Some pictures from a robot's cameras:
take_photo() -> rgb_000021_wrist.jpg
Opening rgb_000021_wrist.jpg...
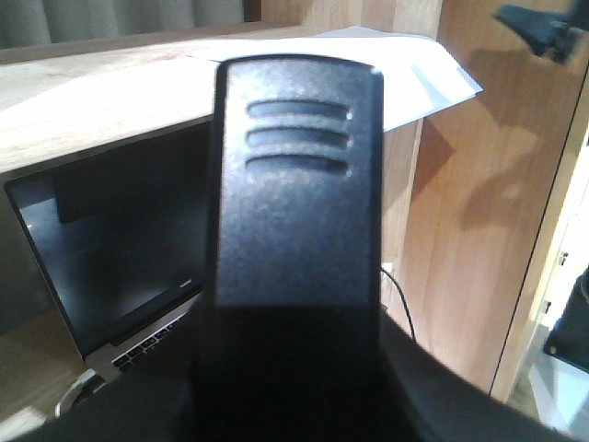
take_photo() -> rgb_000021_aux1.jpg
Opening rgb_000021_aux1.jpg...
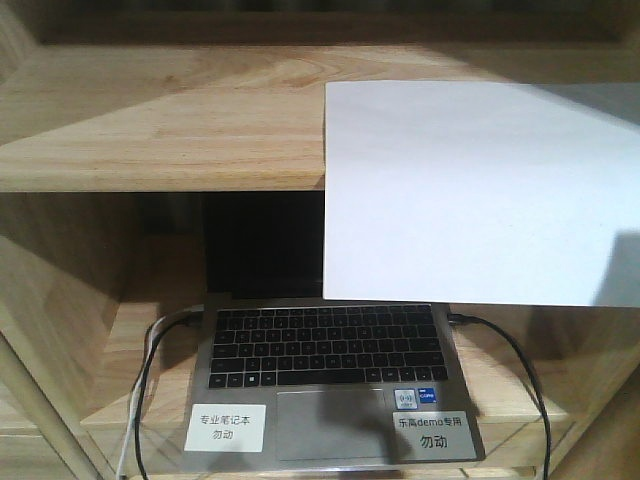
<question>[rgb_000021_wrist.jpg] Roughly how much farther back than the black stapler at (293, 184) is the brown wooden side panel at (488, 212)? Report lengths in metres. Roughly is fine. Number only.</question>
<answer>0.70</answer>
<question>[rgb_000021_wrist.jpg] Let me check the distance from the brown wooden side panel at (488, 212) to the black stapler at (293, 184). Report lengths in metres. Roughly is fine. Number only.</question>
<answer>0.78</answer>
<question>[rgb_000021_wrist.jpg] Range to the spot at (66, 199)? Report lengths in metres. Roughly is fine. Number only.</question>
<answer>0.51</answer>
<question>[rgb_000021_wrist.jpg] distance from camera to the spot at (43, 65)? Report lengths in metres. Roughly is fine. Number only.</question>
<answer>0.40</answer>
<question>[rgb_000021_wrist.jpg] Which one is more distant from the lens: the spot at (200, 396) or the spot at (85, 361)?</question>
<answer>spot at (85, 361)</answer>
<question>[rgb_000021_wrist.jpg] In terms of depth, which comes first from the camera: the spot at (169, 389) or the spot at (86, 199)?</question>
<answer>spot at (169, 389)</answer>
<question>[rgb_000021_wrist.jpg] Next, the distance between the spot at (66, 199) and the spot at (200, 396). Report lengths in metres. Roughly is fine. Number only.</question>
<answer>0.49</answer>
